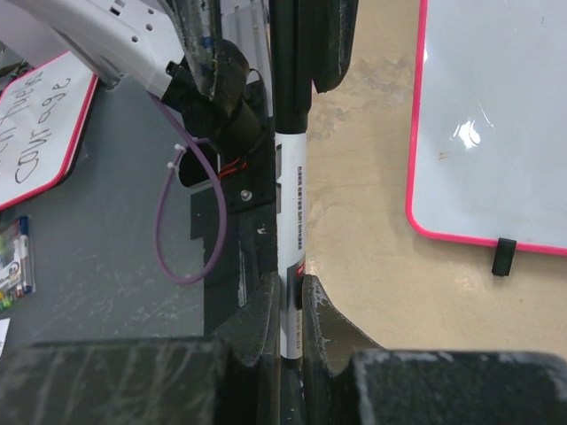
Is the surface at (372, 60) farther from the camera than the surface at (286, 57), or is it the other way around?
The surface at (372, 60)
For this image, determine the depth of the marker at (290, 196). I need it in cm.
Roughly 12.4 cm
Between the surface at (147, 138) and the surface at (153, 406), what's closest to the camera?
The surface at (153, 406)
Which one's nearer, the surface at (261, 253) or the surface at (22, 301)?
The surface at (261, 253)
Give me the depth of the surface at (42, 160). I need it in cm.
Roughly 61.5 cm
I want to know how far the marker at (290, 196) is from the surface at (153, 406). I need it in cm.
Roughly 9.8 cm
